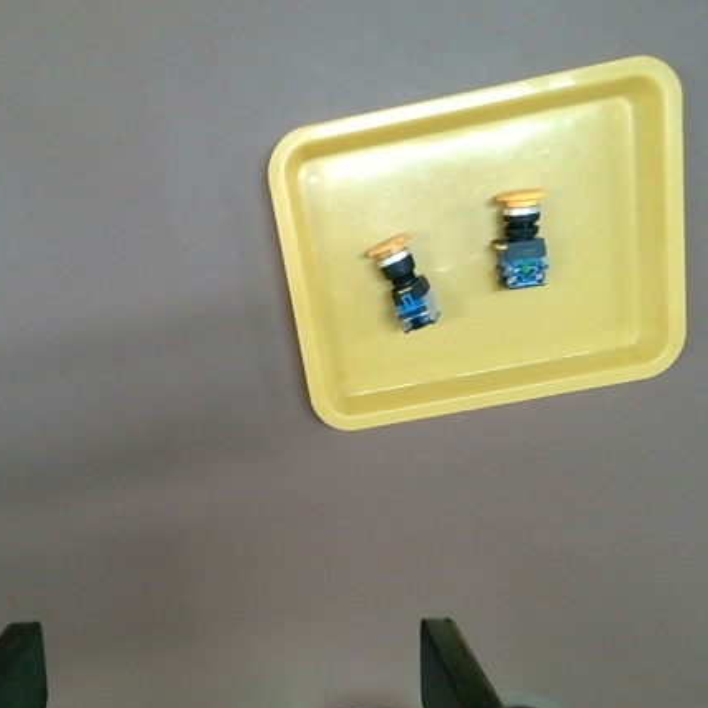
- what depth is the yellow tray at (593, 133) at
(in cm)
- 53.4 cm
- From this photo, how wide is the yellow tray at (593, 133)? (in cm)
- 32.9 cm
